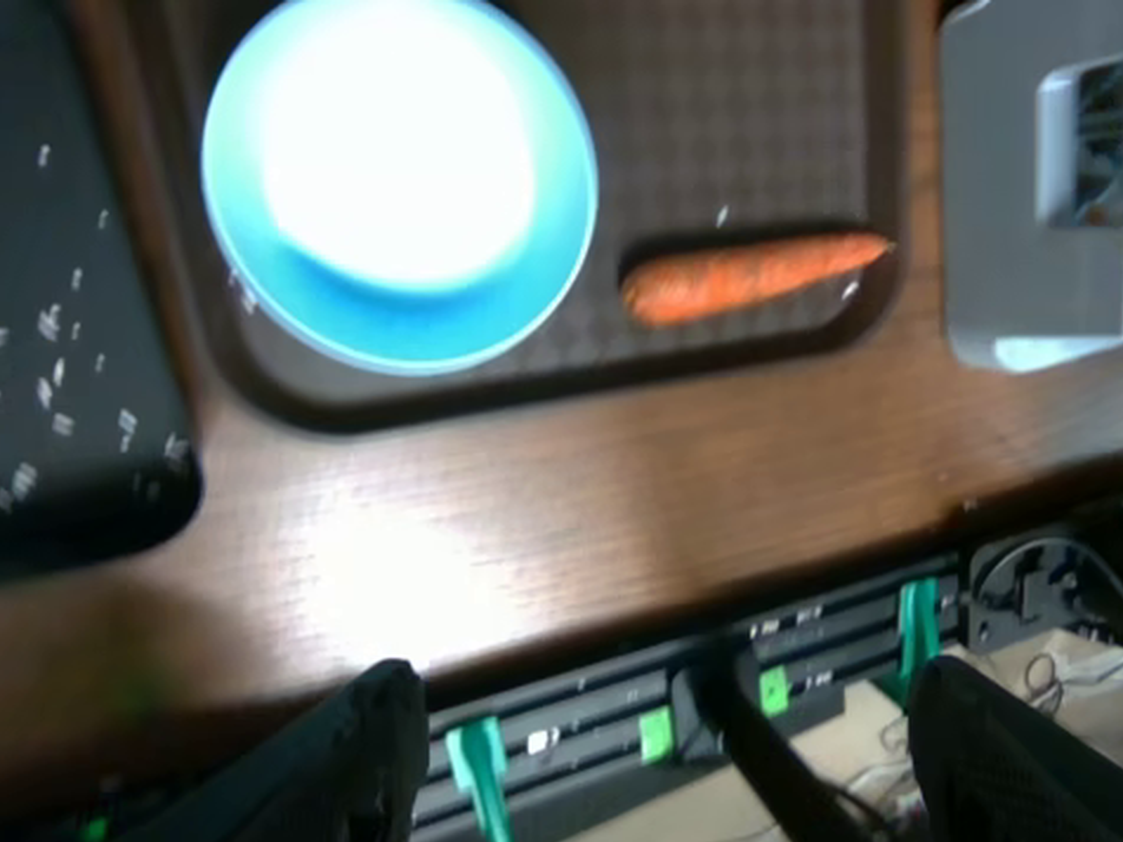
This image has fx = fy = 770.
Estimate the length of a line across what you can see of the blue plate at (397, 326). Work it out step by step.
True span ≈ 12.0 cm
Edge pixels: (204, 187), (595, 187)
Apparent span = 595 - 204 = 391 px
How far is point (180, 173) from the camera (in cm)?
25.5
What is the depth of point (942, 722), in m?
0.08
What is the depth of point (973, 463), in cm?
42.9
